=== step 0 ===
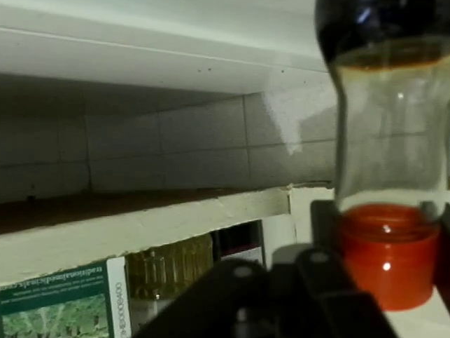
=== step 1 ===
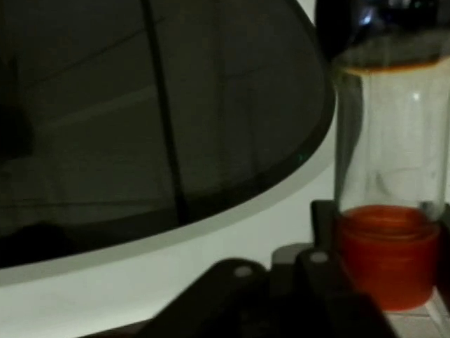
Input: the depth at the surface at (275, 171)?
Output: 11.1 inches.
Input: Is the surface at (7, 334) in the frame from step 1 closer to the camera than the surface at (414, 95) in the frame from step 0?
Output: No.
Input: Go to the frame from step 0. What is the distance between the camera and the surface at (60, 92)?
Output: 13.9 inches.
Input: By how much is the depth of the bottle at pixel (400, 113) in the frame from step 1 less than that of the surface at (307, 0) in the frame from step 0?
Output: 5.4 inches.
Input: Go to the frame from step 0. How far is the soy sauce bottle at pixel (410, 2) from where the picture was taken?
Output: 4.5 inches.
